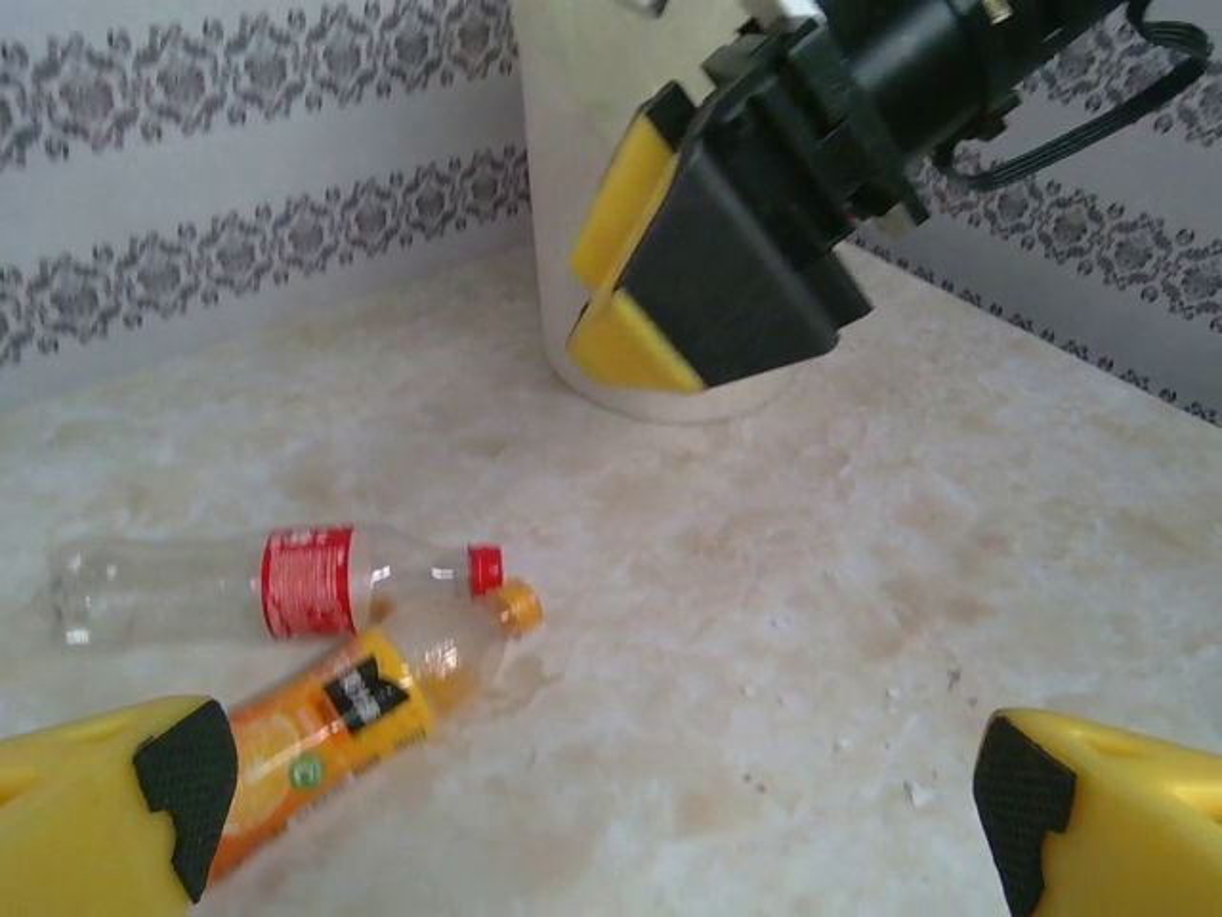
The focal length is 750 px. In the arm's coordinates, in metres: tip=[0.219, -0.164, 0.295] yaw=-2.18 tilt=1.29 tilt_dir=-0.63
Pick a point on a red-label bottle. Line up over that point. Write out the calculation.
Red-label bottle: pixel (287, 583)
Spot straight below the gripper: below the image
Error right in the image ≈ -0.153 m
Error up in the image ≈ 0.203 m
Image right, in the arm's axes = (cos(yaw), sin(yaw)) = (cos(-2.18), sin(-2.18)) = (-0.572, -0.820)
Image up, in the arm's axes = (-sin(yaw), cos(yaw)) = (0.820, -0.572)
Move = error right × image right + error up × image up = -0.153 × (-0.572, -0.820) + 0.203 × (0.820, -0.572) = (0.254, 0.009) m
Target = tip + move = (0.219, -0.164) + (0.254, 0.009) = (0.473, -0.155) m
Length of the move = √(0.254² + 0.009²) = 0.254 m
Lined up already (within 0.02 m)? 0.254 ≥ 0.02, so no
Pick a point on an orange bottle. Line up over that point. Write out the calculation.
Orange bottle: pixel (361, 715)
Spot straight below the gripper: below the image
Error right in the image ≈ -0.097 m
Error up in the image ≈ 0.130 m
Image right, in the arm's axes = (cos(yaw), sin(yaw)) = (cos(-2.18), sin(-2.18)) = (-0.572, -0.820)
Image up, in the arm's axes = (-sin(yaw), cos(yaw)) = (0.820, -0.572)
Move = error right × image right + error up × image up = -0.097 × (-0.572, -0.820) + 0.130 × (0.820, -0.572) = (0.162, 0.005) m
Target = tip + move = (0.219, -0.164) + (0.162, 0.005) = (0.381, -0.159) m
Length of the move = √(0.162² + 0.005²) = 0.162 m
Lined up already (within 0.02 m)? 0.162 ≥ 0.02, so no
